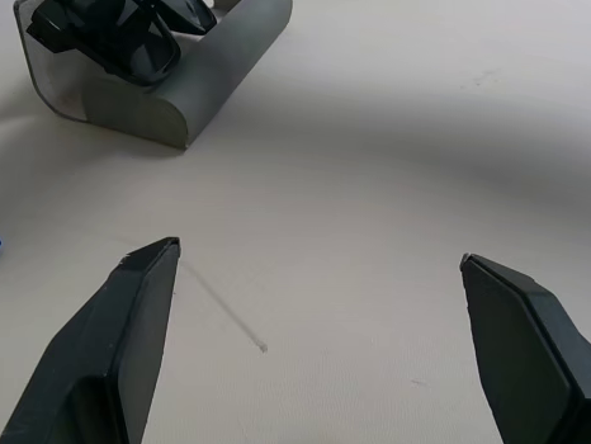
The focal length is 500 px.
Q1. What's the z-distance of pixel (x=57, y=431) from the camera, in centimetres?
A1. 6.8

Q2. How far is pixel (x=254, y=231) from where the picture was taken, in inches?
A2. 8.1

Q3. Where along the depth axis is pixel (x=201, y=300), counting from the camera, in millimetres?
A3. 178

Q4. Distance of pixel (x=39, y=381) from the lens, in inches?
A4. 2.9

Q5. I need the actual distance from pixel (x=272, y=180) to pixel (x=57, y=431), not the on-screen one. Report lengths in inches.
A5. 6.6

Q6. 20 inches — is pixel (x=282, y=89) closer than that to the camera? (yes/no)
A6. yes

